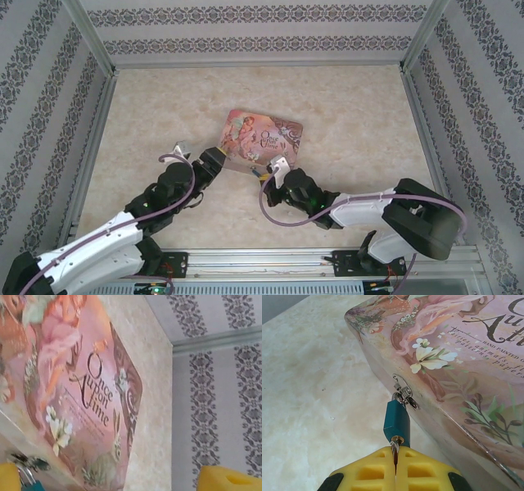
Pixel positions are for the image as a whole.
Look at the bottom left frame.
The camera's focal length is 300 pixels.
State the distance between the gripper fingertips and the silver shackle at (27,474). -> 14.5 cm
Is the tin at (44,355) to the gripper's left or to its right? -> left
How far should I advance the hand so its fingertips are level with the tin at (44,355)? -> 13.6 cm
